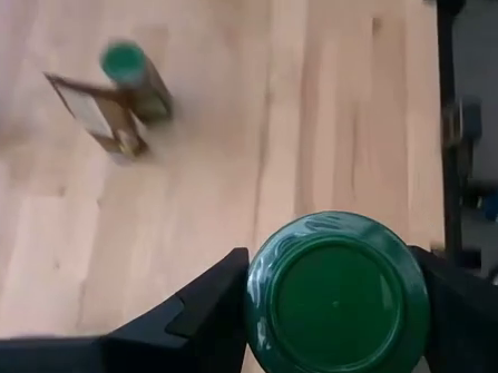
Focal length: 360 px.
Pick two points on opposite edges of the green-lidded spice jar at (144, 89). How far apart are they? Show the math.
Actual size ≈ 10.6 cm
Opposite edges: (111, 43), (165, 119)
Size in pixels = √((165 - 111)² + (119 - 43)²) = 93 px
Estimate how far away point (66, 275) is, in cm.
41.7
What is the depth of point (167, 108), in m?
0.45
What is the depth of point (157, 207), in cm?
43.8
